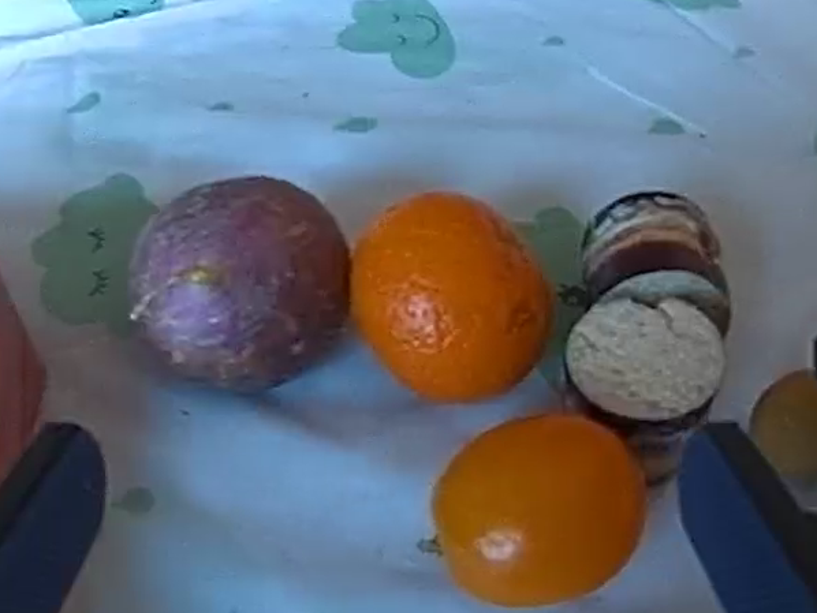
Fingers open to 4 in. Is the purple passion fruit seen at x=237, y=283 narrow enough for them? yes
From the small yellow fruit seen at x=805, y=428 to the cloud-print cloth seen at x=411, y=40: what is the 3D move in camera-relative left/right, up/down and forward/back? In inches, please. 3.0 in to the left / 4.4 in up / 6.7 in forward
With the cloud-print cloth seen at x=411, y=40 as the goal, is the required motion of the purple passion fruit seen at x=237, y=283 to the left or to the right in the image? right
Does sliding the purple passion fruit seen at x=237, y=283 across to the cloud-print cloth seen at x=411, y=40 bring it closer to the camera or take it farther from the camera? farther
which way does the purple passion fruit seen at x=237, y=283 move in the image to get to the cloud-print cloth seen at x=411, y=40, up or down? up
